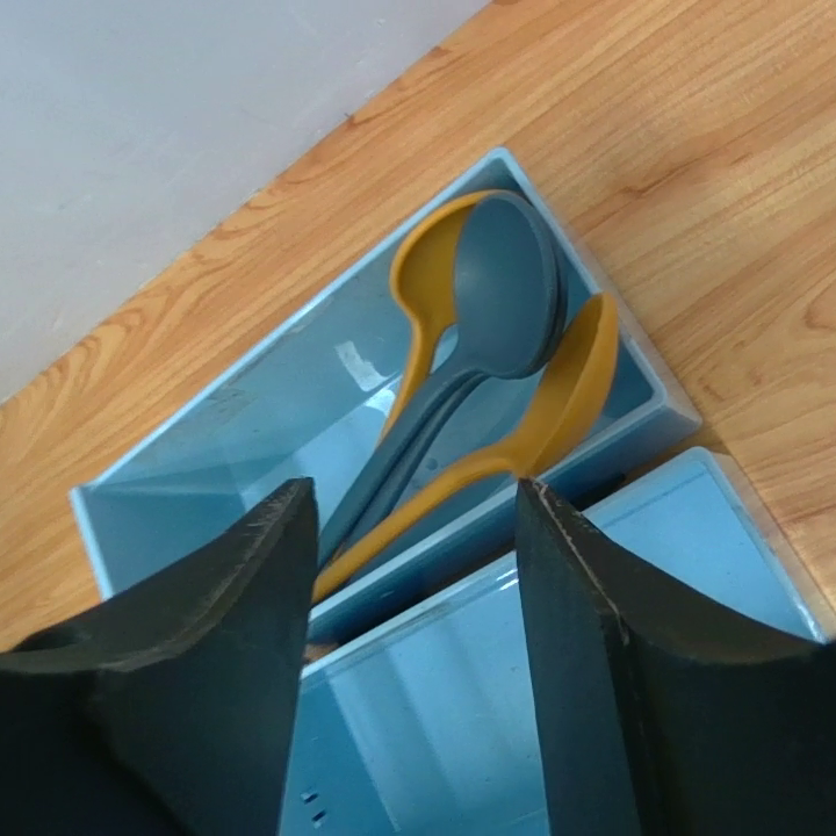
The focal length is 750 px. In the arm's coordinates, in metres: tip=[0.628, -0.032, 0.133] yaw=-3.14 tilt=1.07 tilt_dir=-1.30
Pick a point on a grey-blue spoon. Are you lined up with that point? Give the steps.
Grey-blue spoon: pixel (502, 279)
Going straight down, the gripper lands at: (469, 502)
Error right in the picture: about 0.008 m
Error up in the picture: about 0.053 m
Picture right, in the arm's axes = (cos(yaw), sin(yaw)) = (cos(-3.14), sin(-3.14)) = (-1.000, -0.002)
Picture up, in the arm's axes = (-sin(yaw), cos(yaw)) = (0.002, -1.000)
Move = error right * picture right + error up * picture up = 0.008 * (-1.000, -0.002) + 0.053 * (0.002, -1.000) = (-0.008, -0.053) m
Goal = tip + move = (0.628, -0.032) + (-0.008, -0.053) = (0.620, -0.085) m
Distance to move = sqrt((-0.008)^2 + (-0.053)^2) = 0.054 m
Lined up (within 0.02 m)? 0.054 >= 0.02, so no
